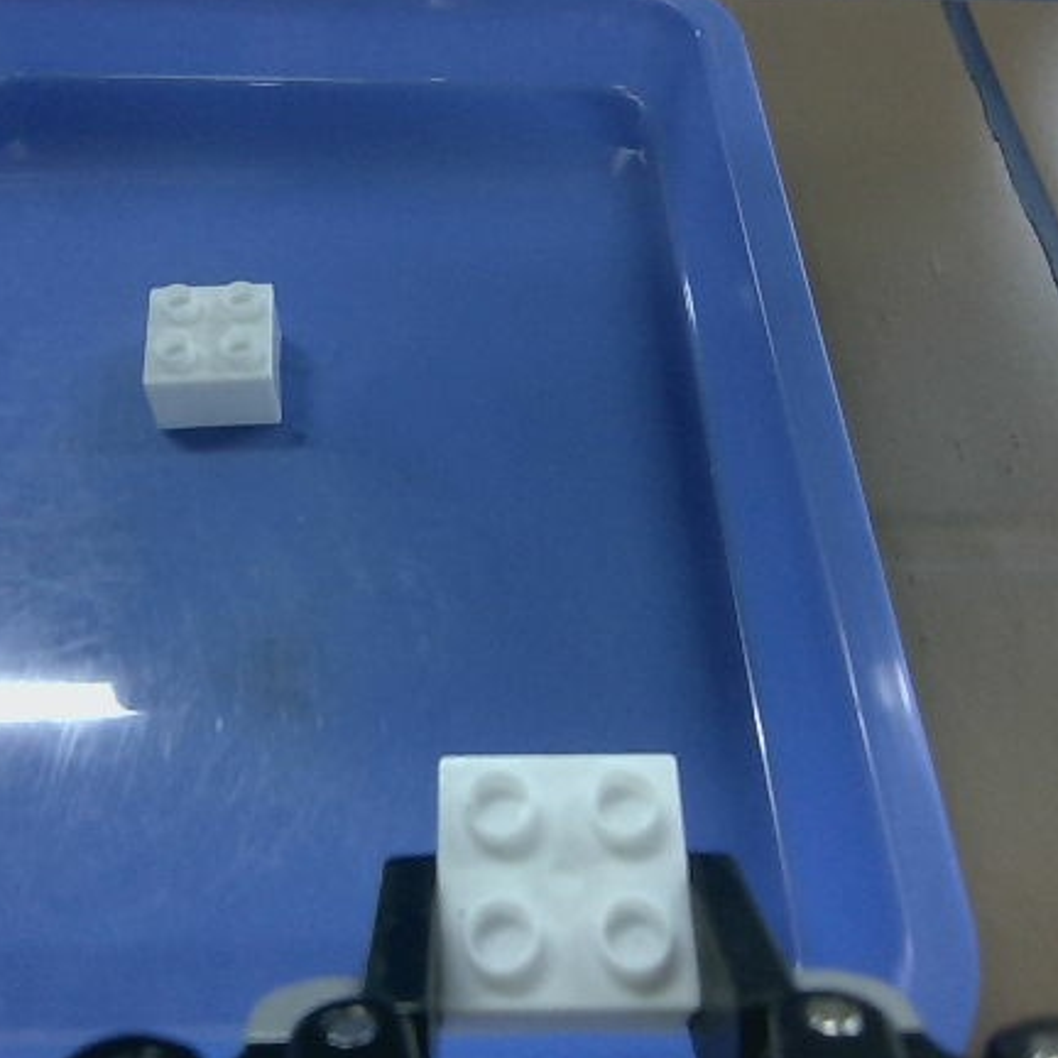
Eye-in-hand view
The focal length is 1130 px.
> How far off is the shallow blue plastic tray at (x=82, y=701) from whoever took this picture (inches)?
10.0
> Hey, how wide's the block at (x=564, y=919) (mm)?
30
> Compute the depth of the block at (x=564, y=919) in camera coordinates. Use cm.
13.7
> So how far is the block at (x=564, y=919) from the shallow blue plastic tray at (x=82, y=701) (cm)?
15.5
